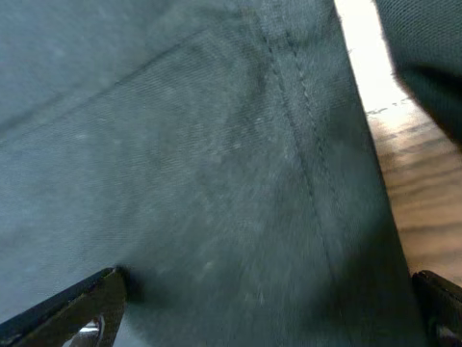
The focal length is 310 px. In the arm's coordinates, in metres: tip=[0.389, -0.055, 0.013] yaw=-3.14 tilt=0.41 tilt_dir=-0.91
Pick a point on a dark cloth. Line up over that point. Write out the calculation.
Dark cloth: at (168, 160)
Spot straight below the gripper: (273, 271)
Offset right in the picture ~ -0.038 m
Offset up in the picture ~ 0.037 m
Picture right, in the arm's axes = (cos(yaw), sin(yaw)) = (cos(-3.14), sin(-3.14)) = (-1.000, -0.002)
Picture up, in the arm's axes = (-sin(yaw), cos(yaw)) = (0.002, -1.000)
Move = offset right * picture right + offset up * picture up = -0.038 * (-1.000, -0.002) + 0.037 * (0.002, -1.000) = (0.038, -0.037) m
Goal = tip + move = (0.389, -0.055) + (0.038, -0.037) = (0.427, -0.092) m
Length of the move = sqrt(0.038**2 + (-0.037)**2) = 0.053 m
Already lined up (within 0.02 m)? 0.053 >= 0.02, so no
